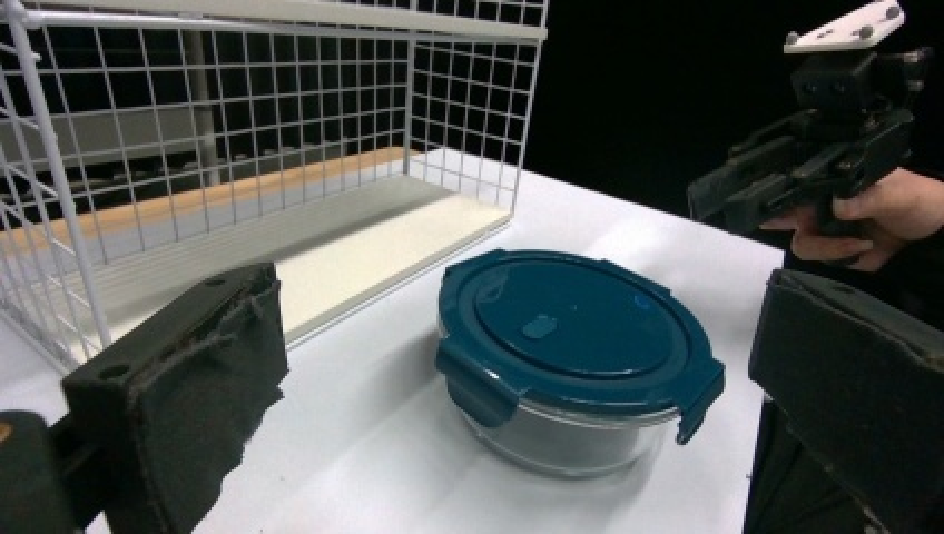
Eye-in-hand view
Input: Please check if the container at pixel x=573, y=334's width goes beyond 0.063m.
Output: Yes.
